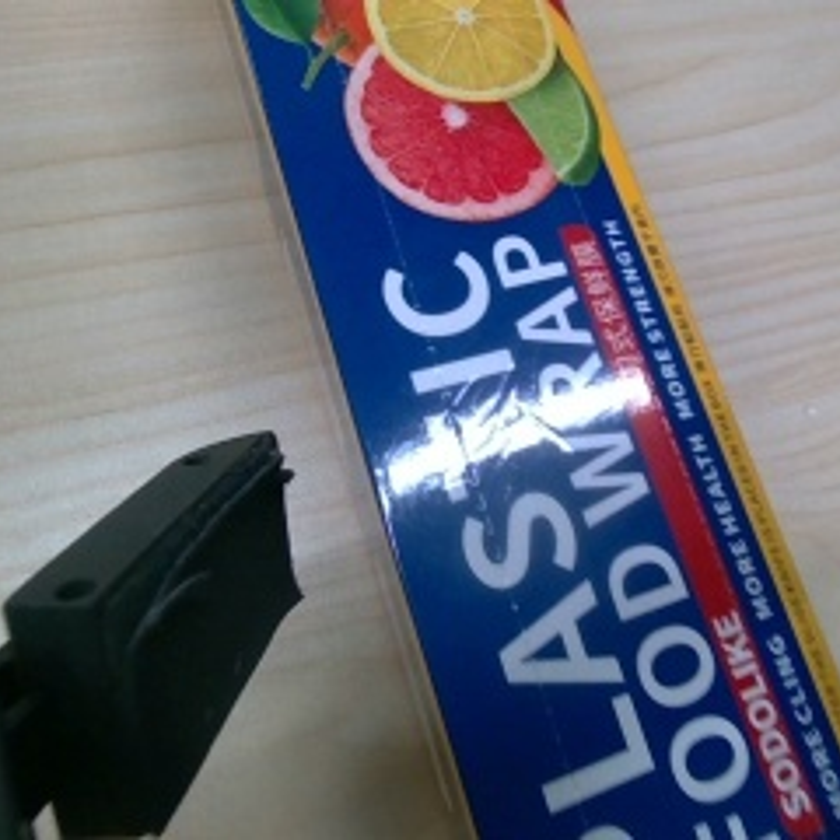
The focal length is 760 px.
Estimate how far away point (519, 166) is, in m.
0.108
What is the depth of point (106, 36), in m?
0.158
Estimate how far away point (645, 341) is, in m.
0.104
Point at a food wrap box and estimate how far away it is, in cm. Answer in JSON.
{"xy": [649, 722], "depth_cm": 9.0}
